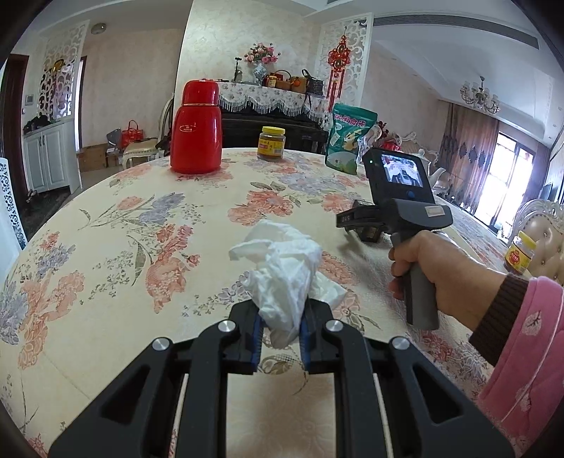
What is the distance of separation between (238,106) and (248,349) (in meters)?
2.41

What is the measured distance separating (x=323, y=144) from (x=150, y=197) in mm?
2526

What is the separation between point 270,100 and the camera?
2.10 metres

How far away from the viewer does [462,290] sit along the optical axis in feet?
0.44

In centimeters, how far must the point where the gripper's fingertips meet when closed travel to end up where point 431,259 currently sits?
14.5

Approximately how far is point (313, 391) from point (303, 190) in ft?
1.40

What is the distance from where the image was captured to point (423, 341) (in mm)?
176

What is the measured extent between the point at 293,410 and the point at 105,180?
584 mm

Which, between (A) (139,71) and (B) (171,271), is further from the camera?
(A) (139,71)

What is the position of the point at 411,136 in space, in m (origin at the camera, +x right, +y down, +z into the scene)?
(2.779, -2.043, 3.689)

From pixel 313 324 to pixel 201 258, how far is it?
0.20 m

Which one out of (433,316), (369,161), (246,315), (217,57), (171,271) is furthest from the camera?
(217,57)

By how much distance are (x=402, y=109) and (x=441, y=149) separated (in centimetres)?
180.7

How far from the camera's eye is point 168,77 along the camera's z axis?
2520 mm

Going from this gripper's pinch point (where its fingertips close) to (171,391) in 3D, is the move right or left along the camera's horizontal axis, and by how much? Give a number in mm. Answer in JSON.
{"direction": "left", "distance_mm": 35}

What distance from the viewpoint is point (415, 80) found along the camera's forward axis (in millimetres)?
3010

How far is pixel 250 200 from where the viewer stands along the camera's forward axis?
40.1 cm

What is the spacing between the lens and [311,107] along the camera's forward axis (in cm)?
235.0

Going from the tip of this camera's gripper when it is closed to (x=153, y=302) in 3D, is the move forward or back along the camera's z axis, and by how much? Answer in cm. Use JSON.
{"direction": "forward", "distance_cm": 4.5}

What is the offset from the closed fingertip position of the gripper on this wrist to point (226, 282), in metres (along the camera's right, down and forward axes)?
(-0.057, 0.018, 0.089)

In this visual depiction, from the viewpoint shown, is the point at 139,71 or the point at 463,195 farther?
the point at 463,195

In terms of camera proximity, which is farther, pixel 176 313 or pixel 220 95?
pixel 220 95

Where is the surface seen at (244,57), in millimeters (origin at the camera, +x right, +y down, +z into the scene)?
(-435, -2050, 1917)

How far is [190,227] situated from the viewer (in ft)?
0.96

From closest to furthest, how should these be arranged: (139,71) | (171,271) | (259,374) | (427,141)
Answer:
(259,374)
(171,271)
(139,71)
(427,141)

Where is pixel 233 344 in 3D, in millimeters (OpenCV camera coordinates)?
(-17, 40, 70)

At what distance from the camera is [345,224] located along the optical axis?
0.28 m
